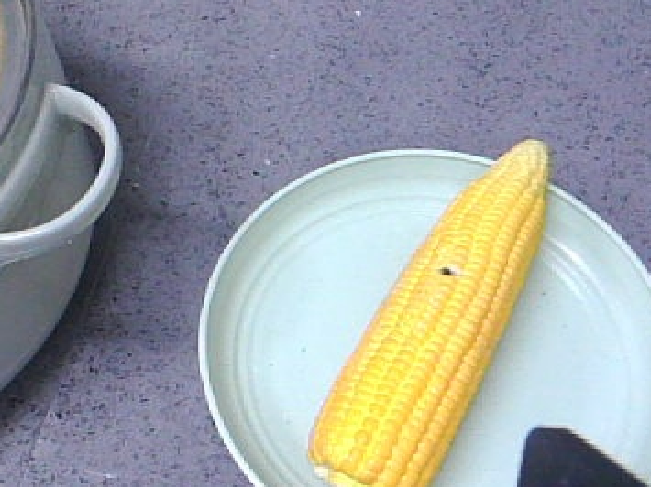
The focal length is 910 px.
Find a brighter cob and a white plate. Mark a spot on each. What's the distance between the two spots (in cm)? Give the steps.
Brighter cob: pixel (398, 401), depth: about 33.9 cm
White plate: pixel (589, 352), depth: about 39.3 cm
Offset across the image: about 9.1 cm
Depth offset = 39.3 - 33.9 = 5.4 cm
Total distance = sqrt(offset across the image^2 + depth offset^2) = sqrt(9.1^2 + 5.4^2) = 10.6 cm
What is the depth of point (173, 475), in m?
0.378
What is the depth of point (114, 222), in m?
0.446
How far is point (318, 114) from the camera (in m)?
0.480
